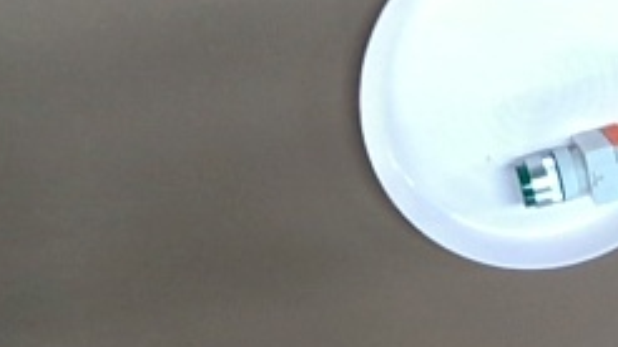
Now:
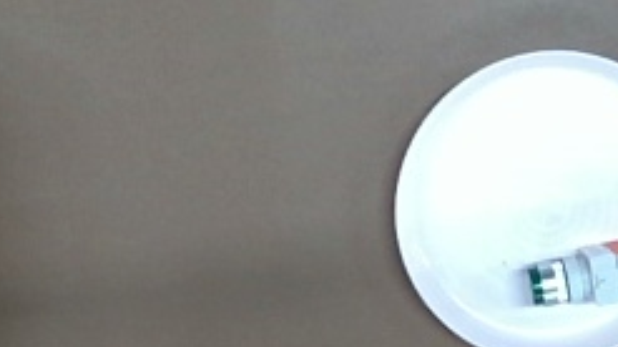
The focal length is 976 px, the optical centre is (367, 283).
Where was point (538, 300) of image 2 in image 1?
[529, 201]
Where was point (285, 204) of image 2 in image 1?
[233, 113]
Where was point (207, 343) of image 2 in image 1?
[164, 273]
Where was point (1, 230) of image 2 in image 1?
out of view
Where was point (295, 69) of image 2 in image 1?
out of view
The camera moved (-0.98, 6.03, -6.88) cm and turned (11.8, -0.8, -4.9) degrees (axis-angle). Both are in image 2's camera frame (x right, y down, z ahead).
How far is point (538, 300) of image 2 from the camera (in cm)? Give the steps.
In image 1: (529, 201)
Lens distortion: small
Without the rotation = (529, 201) rotated by (-11.8, 0.8, 4.9) degrees = (542, 418)
Parallax in y = 418 - 300 = 118 px
Pixels from centre = 418 - 283 = 135 px
Depth = (focal length * move down - pixels from centre * move ahead) / parallax = (976 * 6.03 - 135 * (-6.88)) / 118 = (5885.28 - (-928.8)) / 118 = 6814.08 / 118 = 57.7 cm
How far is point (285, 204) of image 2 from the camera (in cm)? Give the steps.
In image 1: (233, 113)
Lens distortion: small
Without the rotation = (233, 113) rotated by (-11.8, 0.8, 4.9) degrees = (255, 306)
Parallax in y = 306 - 204 = 102 px
Pixels from centre = 306 - 283 = 23 px
Depth = (focal length * move down - pixels from centre * move ahead) / parallax = (976 * 6.03 - 23 * (-6.88)) / 102 = (5885.28 - (-158.24)) / 102 = 6043.52 / 102 = 59.3 cm
